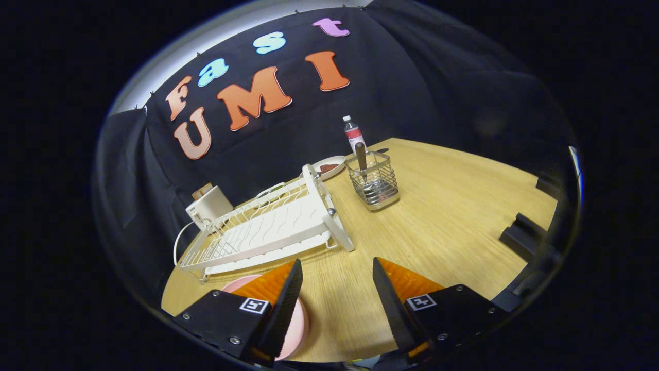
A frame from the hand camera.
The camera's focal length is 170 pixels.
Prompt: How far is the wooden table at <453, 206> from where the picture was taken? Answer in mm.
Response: 232mm.

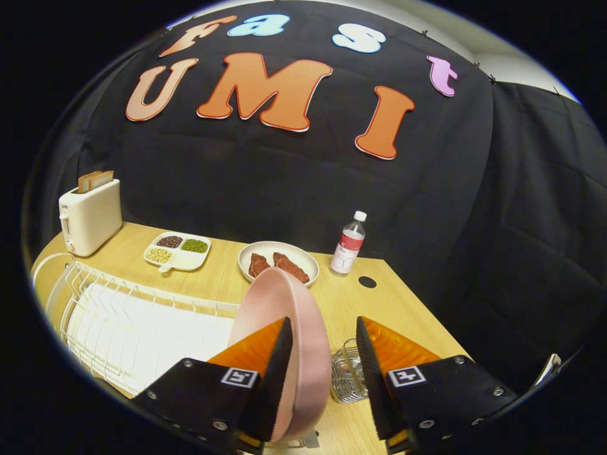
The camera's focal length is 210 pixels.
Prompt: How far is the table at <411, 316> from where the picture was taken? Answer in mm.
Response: 396mm.

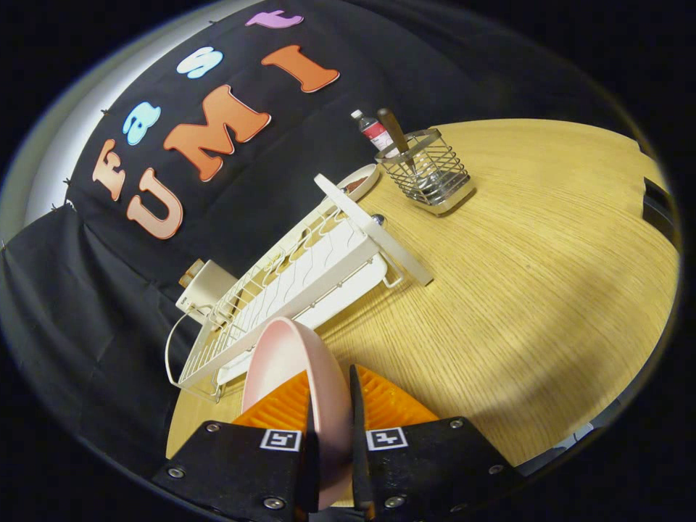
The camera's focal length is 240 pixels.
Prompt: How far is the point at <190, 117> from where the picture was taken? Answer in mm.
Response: 550mm.

